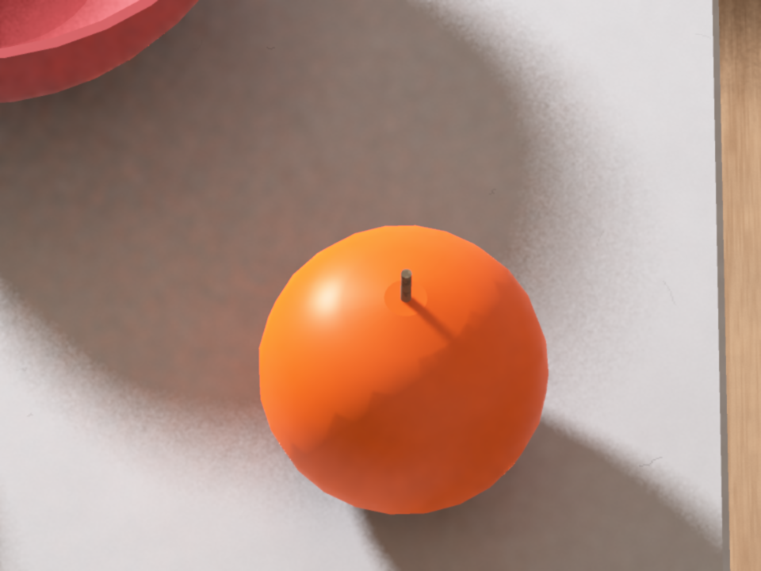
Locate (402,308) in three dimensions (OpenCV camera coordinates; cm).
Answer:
(0.5, 0.5, 65.6)

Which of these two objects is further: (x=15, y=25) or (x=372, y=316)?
(x=15, y=25)

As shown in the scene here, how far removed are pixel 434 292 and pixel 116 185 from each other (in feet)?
0.408

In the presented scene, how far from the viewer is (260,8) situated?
0.783 metres

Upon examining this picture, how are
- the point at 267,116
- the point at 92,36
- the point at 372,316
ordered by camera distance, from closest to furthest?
the point at 372,316, the point at 92,36, the point at 267,116

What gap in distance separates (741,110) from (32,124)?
3.816 feet

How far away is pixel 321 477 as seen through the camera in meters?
0.670

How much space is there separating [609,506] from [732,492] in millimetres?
1036

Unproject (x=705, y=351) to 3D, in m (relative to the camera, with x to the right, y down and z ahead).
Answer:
(0.081, 0.016, 0.725)

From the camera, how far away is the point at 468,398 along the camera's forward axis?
0.655 metres

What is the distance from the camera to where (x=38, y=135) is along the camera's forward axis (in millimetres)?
759

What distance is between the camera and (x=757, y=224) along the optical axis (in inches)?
71.96

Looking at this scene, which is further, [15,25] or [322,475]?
[15,25]

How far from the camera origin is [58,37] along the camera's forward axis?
70.6 cm

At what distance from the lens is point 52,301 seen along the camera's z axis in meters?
0.731

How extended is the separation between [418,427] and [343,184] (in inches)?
4.56

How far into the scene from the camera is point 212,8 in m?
0.782

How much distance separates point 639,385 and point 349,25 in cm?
13.3

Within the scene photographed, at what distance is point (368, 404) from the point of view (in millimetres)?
653

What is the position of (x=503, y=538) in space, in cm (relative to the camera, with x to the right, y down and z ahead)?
(2.9, 6.0, 69.6)

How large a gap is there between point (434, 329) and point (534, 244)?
93 mm

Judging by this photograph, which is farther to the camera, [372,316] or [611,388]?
[611,388]

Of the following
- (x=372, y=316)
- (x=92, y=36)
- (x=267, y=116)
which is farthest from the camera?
(x=267, y=116)
